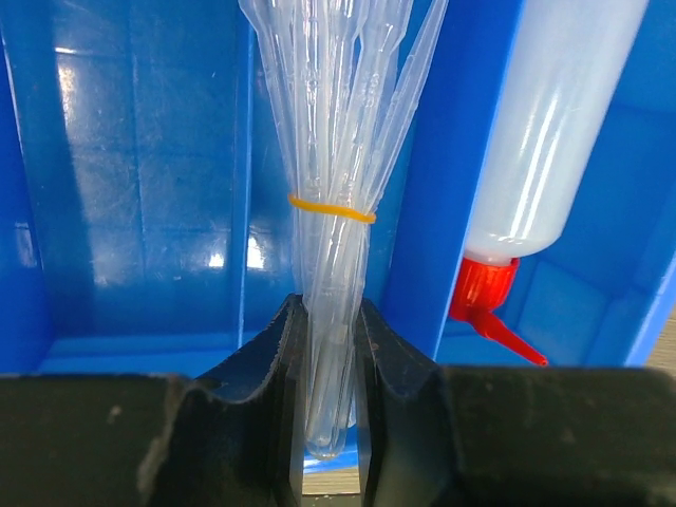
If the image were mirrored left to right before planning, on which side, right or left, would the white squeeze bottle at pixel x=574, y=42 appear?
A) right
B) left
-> B)
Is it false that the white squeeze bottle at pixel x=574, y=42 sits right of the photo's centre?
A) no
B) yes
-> A)
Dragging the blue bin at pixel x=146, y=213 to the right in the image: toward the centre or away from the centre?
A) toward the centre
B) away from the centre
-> A)
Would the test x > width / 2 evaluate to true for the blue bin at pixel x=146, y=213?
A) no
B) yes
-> A)
